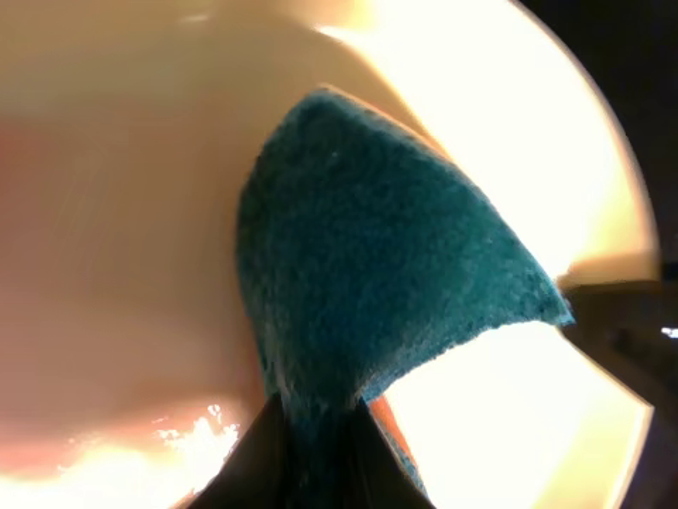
i need the depth for the plate at (69, 212)
Answer: The depth at the plate at (69, 212) is 9 cm.
What's the distance from my viewpoint to pixel (636, 64)?
Answer: Looking through the camera, pixel (636, 64) is about 13 cm away.
Taking depth into account, what's the distance between the plate at (69, 212) and pixel (394, 266)?
Answer: A straight line from the plate at (69, 212) to pixel (394, 266) would be 6 cm long.
Estimate the camera's range to pixel (252, 62).
Answer: As far as I can tell, pixel (252, 62) is 9 cm from the camera.
depth of pixel (469, 54)
Answer: Pixel (469, 54) sits 11 cm from the camera.
